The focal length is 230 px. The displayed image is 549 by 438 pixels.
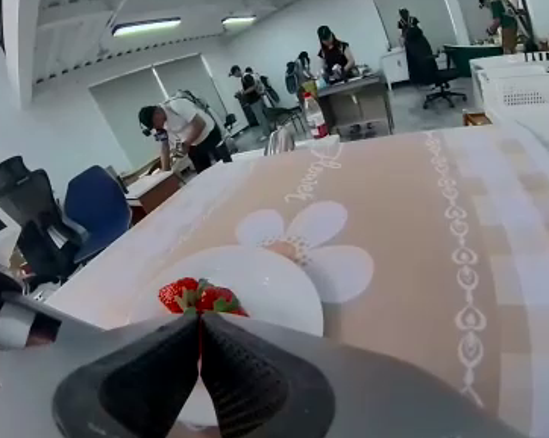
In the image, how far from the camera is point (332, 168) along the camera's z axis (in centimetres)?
33.7

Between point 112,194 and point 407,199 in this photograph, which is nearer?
point 407,199

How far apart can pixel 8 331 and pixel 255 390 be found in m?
0.12

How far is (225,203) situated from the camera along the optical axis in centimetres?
36.5

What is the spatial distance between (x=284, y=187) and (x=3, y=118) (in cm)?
440.9

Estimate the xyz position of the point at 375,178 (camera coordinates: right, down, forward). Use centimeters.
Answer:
(12.4, -4.8, 28.3)

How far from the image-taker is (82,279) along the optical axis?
294mm

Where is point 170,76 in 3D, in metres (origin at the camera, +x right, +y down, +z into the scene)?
(-1.996, -2.996, 3.859)

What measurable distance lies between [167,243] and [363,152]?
12.84 inches

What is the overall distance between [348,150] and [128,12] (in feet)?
10.94

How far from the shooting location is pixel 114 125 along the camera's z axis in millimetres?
3243

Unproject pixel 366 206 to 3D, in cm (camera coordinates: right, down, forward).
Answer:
(9.7, -1.2, 24.7)

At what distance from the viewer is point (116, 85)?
123.16 inches

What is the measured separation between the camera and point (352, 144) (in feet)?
1.24

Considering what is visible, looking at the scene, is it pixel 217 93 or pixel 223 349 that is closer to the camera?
pixel 223 349

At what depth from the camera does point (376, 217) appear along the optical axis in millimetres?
229

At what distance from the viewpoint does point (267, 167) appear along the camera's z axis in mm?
432

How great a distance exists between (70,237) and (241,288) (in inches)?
63.48

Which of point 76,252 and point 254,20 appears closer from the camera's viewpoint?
point 76,252

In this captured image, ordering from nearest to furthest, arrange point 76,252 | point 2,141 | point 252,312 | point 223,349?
point 223,349, point 252,312, point 76,252, point 2,141

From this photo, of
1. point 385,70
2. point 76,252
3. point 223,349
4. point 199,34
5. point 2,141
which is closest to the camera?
point 223,349

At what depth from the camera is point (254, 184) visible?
0.39 meters

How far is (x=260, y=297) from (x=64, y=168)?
4178 millimetres
